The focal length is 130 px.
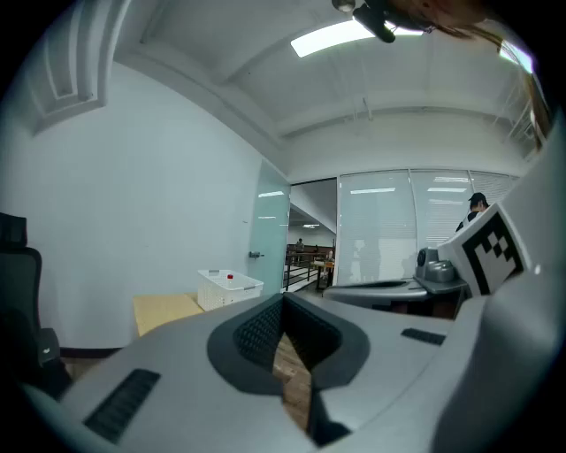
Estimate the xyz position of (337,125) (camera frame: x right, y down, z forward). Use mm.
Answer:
(1091, -2036, 2165)

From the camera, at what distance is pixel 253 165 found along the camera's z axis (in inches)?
70.72

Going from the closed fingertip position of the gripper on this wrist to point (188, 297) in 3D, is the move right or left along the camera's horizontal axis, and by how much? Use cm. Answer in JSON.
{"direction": "left", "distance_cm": 65.3}

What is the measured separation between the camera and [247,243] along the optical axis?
68.57 inches

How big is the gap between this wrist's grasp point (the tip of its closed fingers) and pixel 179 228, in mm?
1308

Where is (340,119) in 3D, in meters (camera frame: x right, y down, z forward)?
(1.133, -2.091, 2.057)

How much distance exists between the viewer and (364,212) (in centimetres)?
183.1

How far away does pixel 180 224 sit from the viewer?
1038 millimetres

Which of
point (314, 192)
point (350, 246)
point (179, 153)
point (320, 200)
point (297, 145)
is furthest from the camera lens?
point (320, 200)

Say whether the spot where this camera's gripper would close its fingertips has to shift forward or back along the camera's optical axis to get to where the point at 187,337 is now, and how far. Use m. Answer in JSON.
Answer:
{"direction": "back", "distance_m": 0.064}

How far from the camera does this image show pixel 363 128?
189.3cm

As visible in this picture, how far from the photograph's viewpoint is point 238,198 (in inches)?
63.15

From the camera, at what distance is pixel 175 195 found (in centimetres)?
98.3

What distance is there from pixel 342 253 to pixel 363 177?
1261mm

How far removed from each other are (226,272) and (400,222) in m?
2.23

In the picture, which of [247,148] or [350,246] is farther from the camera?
[350,246]

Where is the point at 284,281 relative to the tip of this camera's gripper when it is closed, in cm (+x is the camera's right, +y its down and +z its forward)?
(3.6, 127.0, 299.3)

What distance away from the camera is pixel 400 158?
1.57 meters

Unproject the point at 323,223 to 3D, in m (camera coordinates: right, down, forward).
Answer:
(1.393, -0.136, 4.449)

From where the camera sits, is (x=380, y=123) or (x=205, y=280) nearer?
(x=205, y=280)

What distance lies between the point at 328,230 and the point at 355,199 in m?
2.54

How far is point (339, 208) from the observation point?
6.660ft

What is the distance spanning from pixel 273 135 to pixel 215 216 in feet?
6.71

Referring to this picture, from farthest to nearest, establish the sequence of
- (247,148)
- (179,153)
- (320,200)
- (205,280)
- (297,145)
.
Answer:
(320,200), (297,145), (247,148), (179,153), (205,280)

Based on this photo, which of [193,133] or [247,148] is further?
[247,148]

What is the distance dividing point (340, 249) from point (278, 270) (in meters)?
1.07

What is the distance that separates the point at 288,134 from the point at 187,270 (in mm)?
3017
